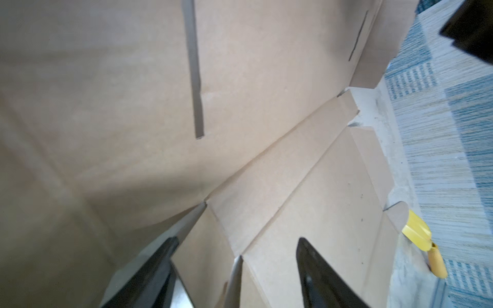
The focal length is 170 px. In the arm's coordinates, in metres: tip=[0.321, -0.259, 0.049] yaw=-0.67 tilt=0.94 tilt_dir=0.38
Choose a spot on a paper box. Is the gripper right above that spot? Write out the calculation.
Paper box: at (266, 79)
Where the gripper would land: (213, 241)
Gap right in the picture ≈ 0.020 m
Gap up in the picture ≈ 0.104 m
Picture right, in the arm's axes = (cos(yaw), sin(yaw)) = (cos(-0.67), sin(-0.67)) = (0.784, -0.621)
Picture up, in the arm's axes = (-sin(yaw), cos(yaw)) = (0.621, 0.784)
Move = gap right × picture right + gap up × picture up = 0.020 × (0.784, -0.621) + 0.104 × (0.621, 0.784) = (0.080, 0.069) m
New position = tip + move = (0.321, -0.259) + (0.080, 0.069) = (0.401, -0.190) m
Distance to move = √(0.080² + 0.069²) = 0.106 m
Lined up (within 0.02 m)? 0.106 ≥ 0.02, so no
